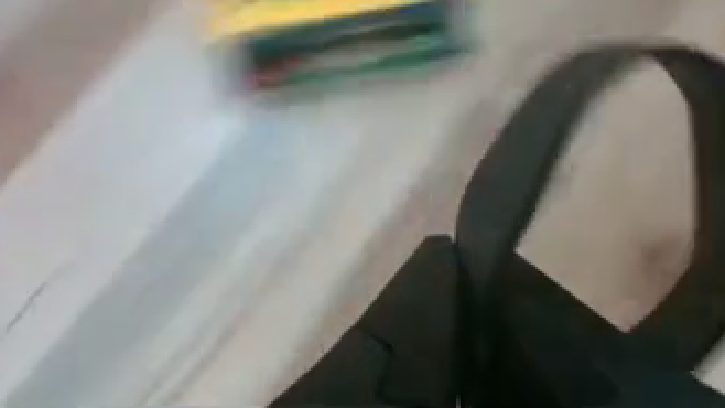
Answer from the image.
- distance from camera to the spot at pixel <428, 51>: 210 mm
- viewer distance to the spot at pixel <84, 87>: 224 mm
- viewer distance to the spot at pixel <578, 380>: 64 mm
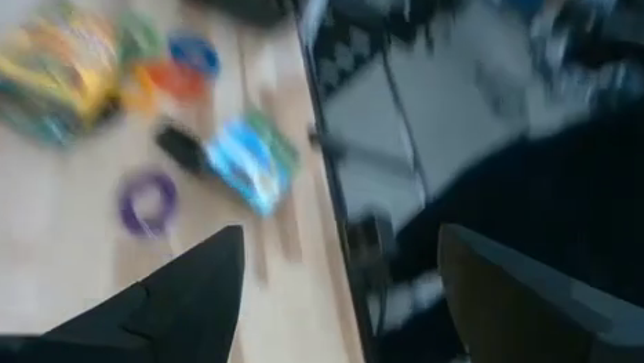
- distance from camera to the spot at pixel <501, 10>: 3800 mm
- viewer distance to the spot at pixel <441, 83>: 3228 mm
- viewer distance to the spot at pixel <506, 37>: 3794 mm
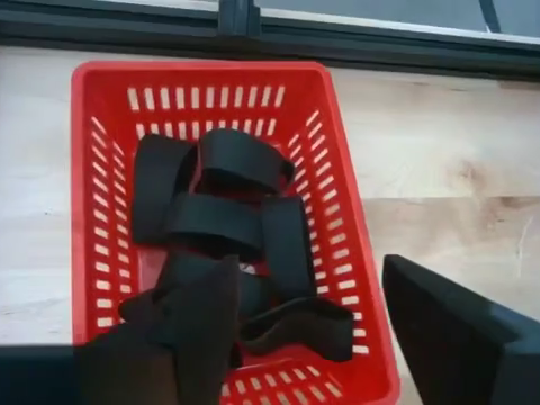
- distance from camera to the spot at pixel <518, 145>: 261 mm
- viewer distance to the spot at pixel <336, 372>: 158 mm
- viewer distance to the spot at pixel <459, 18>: 294 mm
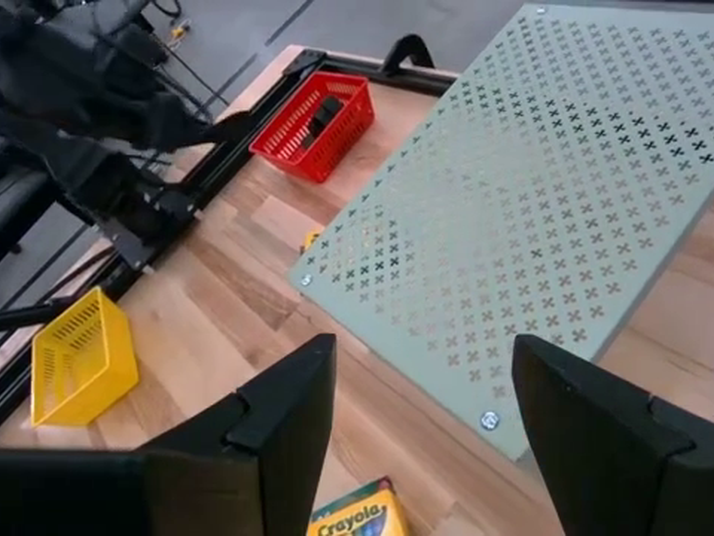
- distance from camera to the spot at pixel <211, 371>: 550 mm
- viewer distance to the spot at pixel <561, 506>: 83 mm
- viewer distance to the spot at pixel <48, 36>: 393 mm
